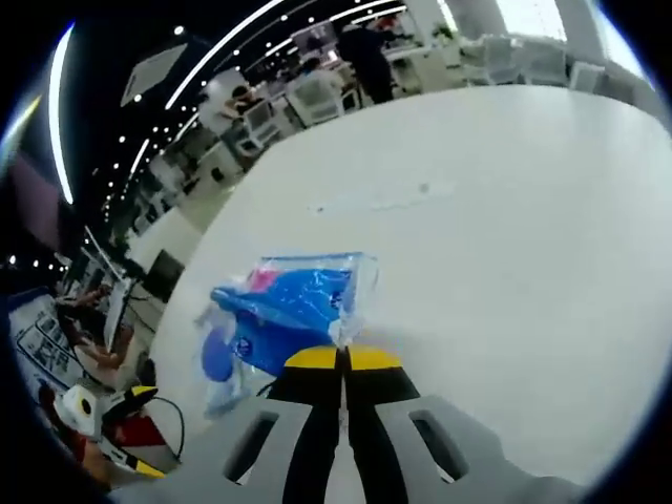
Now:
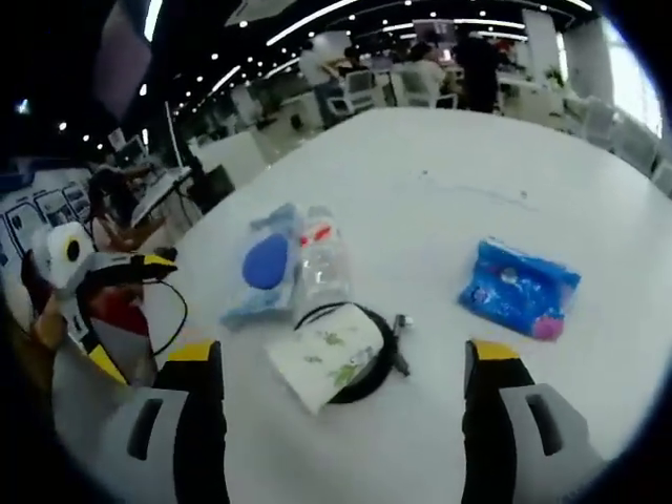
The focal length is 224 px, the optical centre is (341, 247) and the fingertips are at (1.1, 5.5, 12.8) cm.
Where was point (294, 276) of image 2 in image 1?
[238, 364]
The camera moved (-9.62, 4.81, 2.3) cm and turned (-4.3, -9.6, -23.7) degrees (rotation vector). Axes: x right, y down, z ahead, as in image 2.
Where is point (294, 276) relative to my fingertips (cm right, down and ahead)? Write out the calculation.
Match in image 1: (238, 364)
Lens distortion: too large to triangulate
Estimated depth ≈ 28.4 cm
Right of the camera ≈ -6.1 cm
Down from the camera ≈ 3.8 cm
Offset = (right, down, depth) - fingertips = (-6.1, 3.8, 28.4) - (1.1, 5.5, 12.8) = (-7.2, -1.7, 15.6) cm
Between the fingers? no
